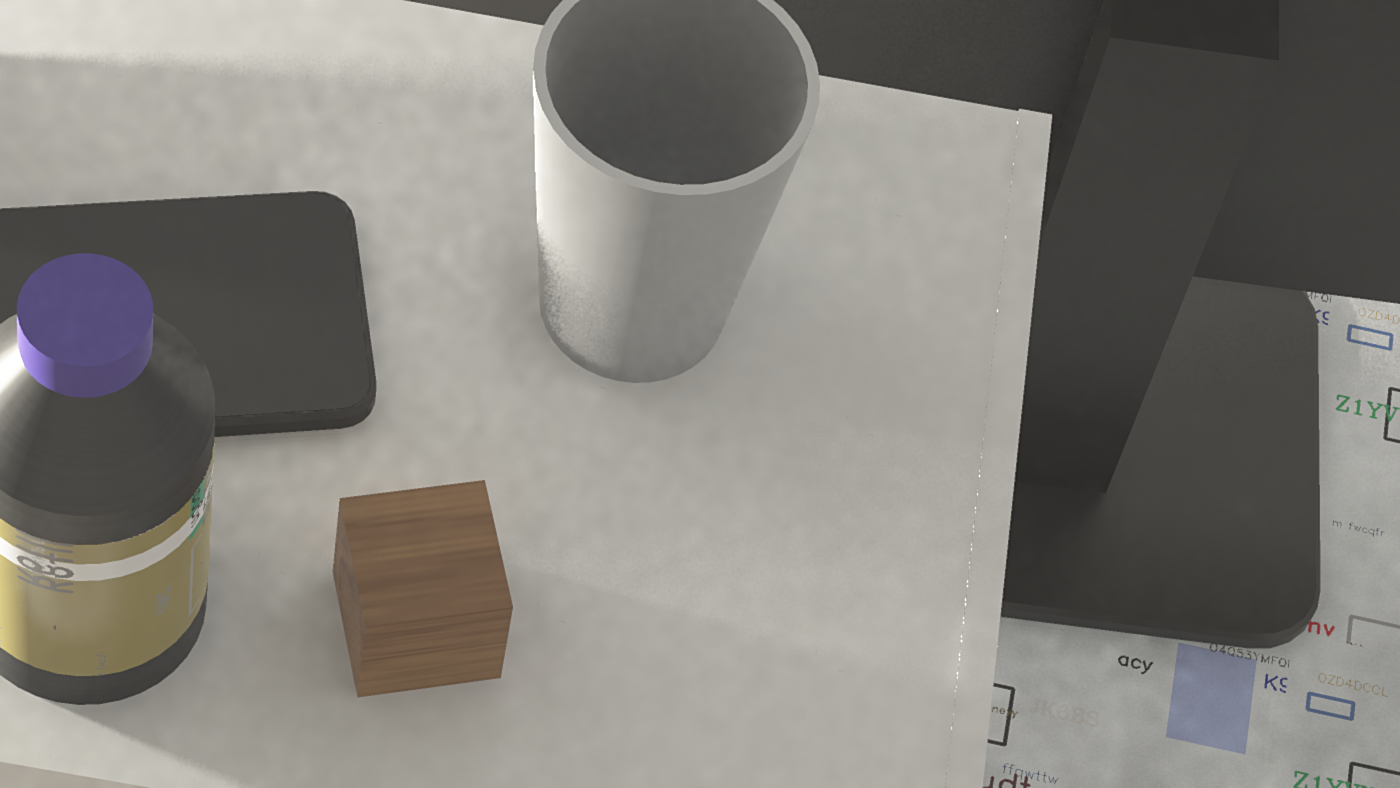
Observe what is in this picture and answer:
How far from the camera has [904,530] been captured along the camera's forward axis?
1.06m

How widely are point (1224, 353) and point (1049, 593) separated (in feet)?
0.44

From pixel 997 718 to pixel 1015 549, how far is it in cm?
6.7

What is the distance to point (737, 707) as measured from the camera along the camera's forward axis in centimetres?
102.8

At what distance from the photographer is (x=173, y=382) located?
934mm

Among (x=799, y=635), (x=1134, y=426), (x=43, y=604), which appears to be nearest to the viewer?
(x=43, y=604)

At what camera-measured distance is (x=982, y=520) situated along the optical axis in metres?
1.07

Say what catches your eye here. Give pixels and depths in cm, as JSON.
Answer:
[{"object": "cup", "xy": [663, 121], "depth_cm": 106.4}, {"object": "cube", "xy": [421, 588], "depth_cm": 99.3}]

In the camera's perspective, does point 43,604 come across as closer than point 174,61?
Yes

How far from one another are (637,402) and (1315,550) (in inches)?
20.94

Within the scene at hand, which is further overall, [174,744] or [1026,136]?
[1026,136]

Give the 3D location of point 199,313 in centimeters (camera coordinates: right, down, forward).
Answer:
(-12.9, -2.1, 106.1)

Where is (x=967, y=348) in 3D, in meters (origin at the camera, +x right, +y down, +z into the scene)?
(0.071, -0.012, 1.095)

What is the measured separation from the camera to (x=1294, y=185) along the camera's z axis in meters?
1.42

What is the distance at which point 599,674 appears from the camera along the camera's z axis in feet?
3.37

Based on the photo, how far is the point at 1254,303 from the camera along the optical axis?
5.243ft

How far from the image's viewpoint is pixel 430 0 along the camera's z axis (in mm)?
1366

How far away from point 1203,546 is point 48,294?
2.330 ft
